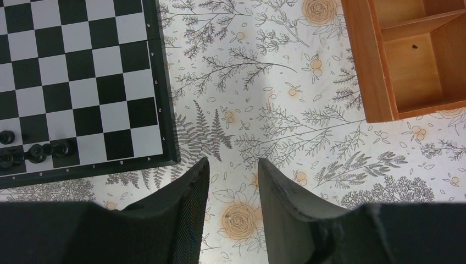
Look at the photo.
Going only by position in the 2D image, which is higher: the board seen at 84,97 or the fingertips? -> The board seen at 84,97 is higher in the 2D image.
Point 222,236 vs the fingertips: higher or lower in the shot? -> Point 222,236 is lower in the shot.
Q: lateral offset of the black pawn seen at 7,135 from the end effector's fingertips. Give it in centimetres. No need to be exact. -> My estimate is 26 centimetres to the left.
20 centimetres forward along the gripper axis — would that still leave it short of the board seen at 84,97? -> no
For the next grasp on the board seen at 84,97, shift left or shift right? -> Left, that's it.
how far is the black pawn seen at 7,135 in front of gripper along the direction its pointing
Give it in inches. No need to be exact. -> Looks like 3 inches.
